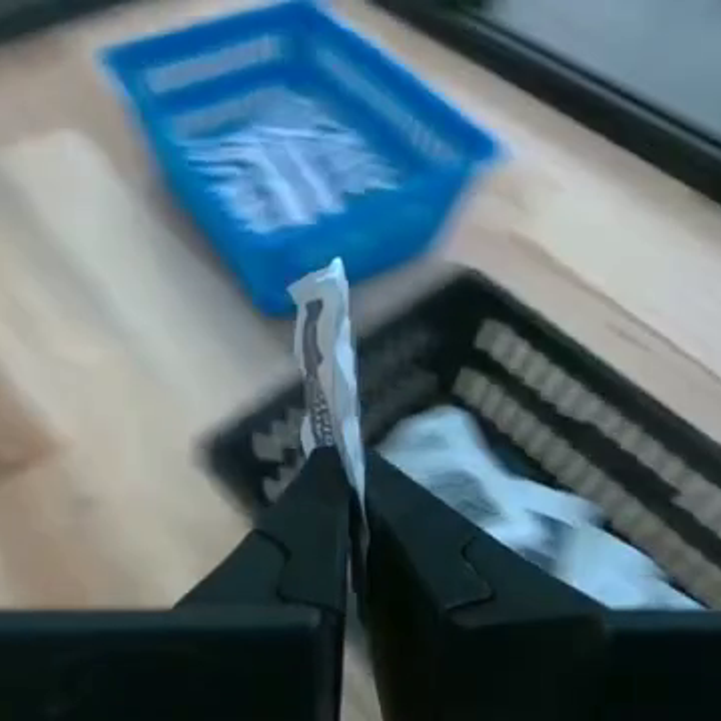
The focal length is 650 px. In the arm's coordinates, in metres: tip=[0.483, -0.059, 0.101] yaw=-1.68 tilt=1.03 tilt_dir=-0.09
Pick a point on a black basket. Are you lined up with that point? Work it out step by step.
Black basket: at (505, 491)
Going straight down, the gripper lands at: (327, 650)
Gap right in the picture ~ 0.059 m
Gap up in the picture ~ 0.046 m
Picture right, in the arm's axes = (cos(yaw), sin(yaw)) = (cos(-1.68), sin(-1.68)) = (-0.109, -0.994)
Picture up, in the arm's axes = (-sin(yaw), cos(yaw)) = (0.994, -0.109)
Move = gap right * picture right + gap up * picture up = 0.059 * (-0.109, -0.994) + 0.046 * (0.994, -0.109) = (0.039, -0.064) m
New position = tip + move = (0.483, -0.059) + (0.039, -0.064) = (0.522, -0.123) m
Distance to move = sqrt(0.039**2 + (-0.064)**2) = 0.075 m
Lined up (within 0.02 m)? 0.075 >= 0.02, so no
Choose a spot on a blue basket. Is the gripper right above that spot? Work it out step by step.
Blue basket: at (285, 163)
Going straight down, the gripper lands at: (327, 650)
Gap right in the picture ~ -0.014 m
Gap up in the picture ~ 0.208 m
Picture right, in the arm's axes = (cos(yaw), sin(yaw)) = (cos(-1.68), sin(-1.68)) = (-0.109, -0.994)
Picture up, in the arm's axes = (-sin(yaw), cos(yaw)) = (0.994, -0.109)
Move = gap right * picture right + gap up * picture up = -0.014 * (-0.109, -0.994) + 0.208 * (0.994, -0.109) = (0.208, -0.009) m
New position = tip + move = (0.483, -0.059) + (0.208, -0.009) = (0.691, -0.068) m
Distance to move = sqrt(0.208**2 + (-0.009)**2) = 0.208 m
Lined up (within 0.02 m)? 0.208 >= 0.02, so no
